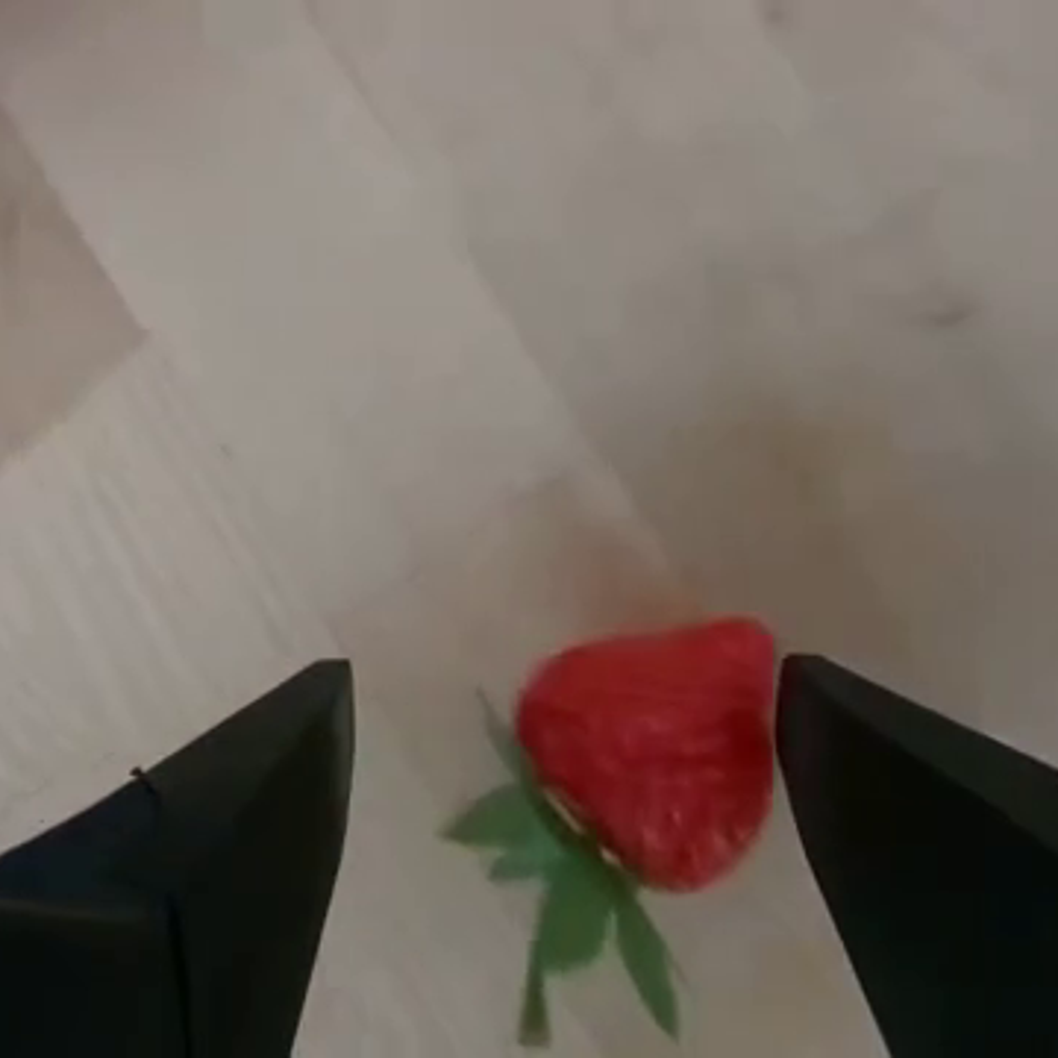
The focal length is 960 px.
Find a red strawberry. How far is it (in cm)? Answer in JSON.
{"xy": [648, 706], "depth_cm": 10.4}
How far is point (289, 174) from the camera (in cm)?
13.4
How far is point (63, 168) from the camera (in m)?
0.14
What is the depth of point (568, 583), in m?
0.13
